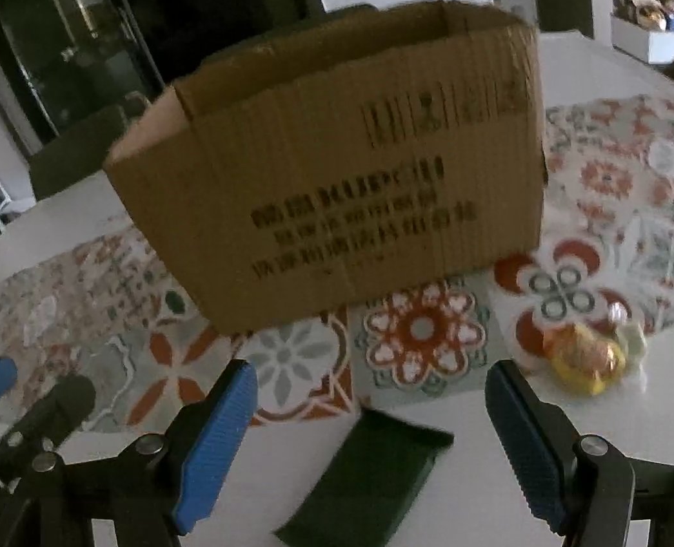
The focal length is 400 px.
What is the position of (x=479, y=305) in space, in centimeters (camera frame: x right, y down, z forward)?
(8.7, 2.0, 23.3)

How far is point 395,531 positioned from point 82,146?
3.008 feet

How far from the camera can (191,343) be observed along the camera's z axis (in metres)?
0.289

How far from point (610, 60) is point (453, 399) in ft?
1.781

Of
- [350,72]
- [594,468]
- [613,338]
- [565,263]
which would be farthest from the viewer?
[565,263]

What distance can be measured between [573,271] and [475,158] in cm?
10.7

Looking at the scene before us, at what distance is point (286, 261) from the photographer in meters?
0.227

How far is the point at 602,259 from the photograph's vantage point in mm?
220

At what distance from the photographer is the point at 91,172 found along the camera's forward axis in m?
0.748

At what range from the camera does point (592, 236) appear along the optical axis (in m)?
0.235

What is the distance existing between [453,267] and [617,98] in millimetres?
334

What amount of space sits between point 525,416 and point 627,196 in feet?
0.864

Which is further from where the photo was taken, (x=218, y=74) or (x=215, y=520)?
(x=218, y=74)

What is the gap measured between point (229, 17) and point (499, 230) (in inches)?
60.36

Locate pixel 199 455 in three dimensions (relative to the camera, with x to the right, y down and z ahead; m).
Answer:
(-0.030, 0.039, 0.076)

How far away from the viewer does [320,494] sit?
0.175 meters

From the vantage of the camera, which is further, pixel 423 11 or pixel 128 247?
pixel 128 247

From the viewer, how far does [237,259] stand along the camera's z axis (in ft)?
0.732

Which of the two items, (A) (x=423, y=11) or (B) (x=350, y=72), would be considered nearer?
(B) (x=350, y=72)

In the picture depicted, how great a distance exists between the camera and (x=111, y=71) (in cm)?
133.1

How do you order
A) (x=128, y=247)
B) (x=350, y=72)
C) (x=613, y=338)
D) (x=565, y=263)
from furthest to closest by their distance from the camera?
(x=128, y=247) > (x=565, y=263) > (x=613, y=338) > (x=350, y=72)

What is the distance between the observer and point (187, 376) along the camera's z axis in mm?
267

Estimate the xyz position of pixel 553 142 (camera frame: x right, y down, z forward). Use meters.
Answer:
(0.204, -0.124, 0.321)
